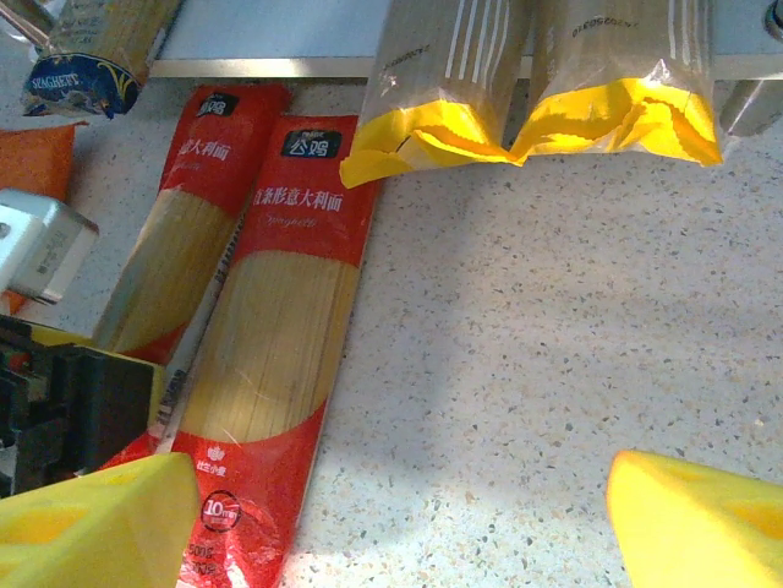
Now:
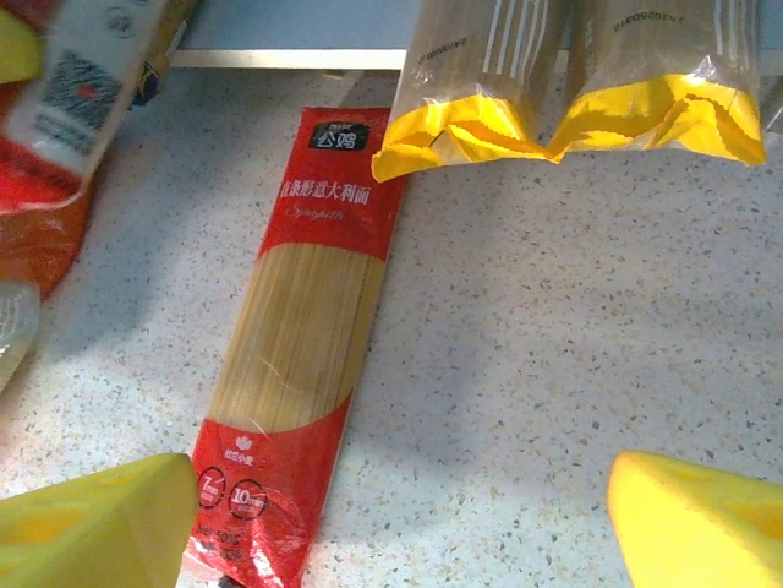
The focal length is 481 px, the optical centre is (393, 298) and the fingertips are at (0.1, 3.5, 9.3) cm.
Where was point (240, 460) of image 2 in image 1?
[212, 471]
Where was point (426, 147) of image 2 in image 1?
[393, 152]
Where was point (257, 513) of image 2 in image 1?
[231, 525]
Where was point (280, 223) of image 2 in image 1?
[253, 231]
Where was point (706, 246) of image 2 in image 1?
[673, 247]
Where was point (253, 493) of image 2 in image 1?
[227, 504]
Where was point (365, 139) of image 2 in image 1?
[337, 146]
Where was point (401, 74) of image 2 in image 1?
[369, 81]
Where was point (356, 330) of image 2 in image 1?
[330, 337]
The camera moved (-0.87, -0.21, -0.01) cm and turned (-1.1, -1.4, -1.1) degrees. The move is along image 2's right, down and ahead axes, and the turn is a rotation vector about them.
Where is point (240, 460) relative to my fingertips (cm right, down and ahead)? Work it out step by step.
Match in image 1: (212, 471)
Lens distortion: small
Without the rotation = (212, 471) rotated by (1.1, 1.4, 1.1) degrees = (223, 456)
Parallax in x = 223 - 240 = -17 px
Pixels from centre = 223 - 393 = -170 px
Depth = (focal length * move right - pixels from centre * move ahead) / parallax = (481 * (-0.87) - (-170) * (-0.01)) / (-17) = (-418.47 - 1.7) / (-17) = -420.17 / (-17) = 24.7 cm
Right of the camera = (x - centre x) * depth / focal length = (240 - 393) * 24.7 / 481 = -7.9 cm
Down from the camera = (y - centre y) * depth / focal length = (460 - 298) * 24.7 / 481 = 8.3 cm
From the fingertips = (right, down, depth) - fingertips = (-7.9, 8.3, 24.7) - (0.1, 3.5, 9.3) = (-8.0, 4.8, 15.4) cm
If I closed now, would that point be between the fingertips? no
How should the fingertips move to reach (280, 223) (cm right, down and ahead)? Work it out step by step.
Match in image 1: (253, 231)
Lens distortion: small, but the point shifts too little to triangulate reliably
Depth: about 29.4 cm
Right of the camera = (x - centre x) * depth / focal length = (280 - 393) * 29.4 / 481 = -6.9 cm
Down from the camera = (y - centre y) * depth / focal length = (223 - 298) * 29.4 / 481 = -4.6 cm
From the fingertips = (right, down, depth) - fingertips = (-6.9, -4.6, 29.4) - (0.1, 3.5, 9.3) = (-7.0, -8.1, 20.1) cm
If I closed now, would that point be between the fingertips? no
